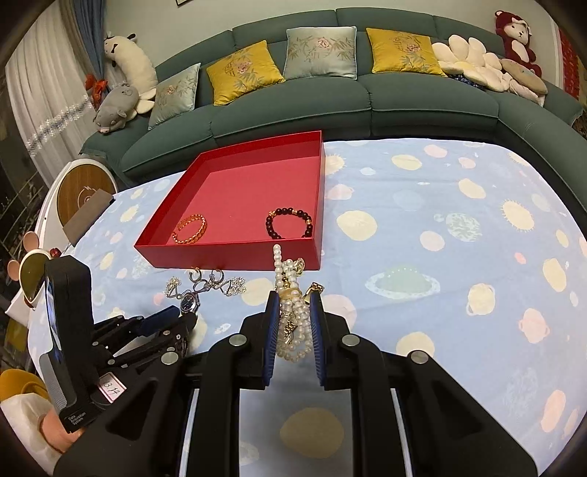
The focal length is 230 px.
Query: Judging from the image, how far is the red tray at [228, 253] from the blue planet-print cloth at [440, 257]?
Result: 222 millimeters
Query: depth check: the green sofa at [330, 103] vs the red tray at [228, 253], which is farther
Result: The green sofa
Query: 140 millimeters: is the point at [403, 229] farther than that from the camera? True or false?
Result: True
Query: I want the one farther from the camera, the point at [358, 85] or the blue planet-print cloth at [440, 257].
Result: The point at [358, 85]
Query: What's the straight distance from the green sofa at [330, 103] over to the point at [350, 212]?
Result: 717 millimeters
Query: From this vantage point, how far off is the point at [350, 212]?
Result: 271 millimeters
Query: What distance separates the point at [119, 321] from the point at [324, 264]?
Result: 228 millimeters
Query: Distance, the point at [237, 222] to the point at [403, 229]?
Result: 214 millimeters
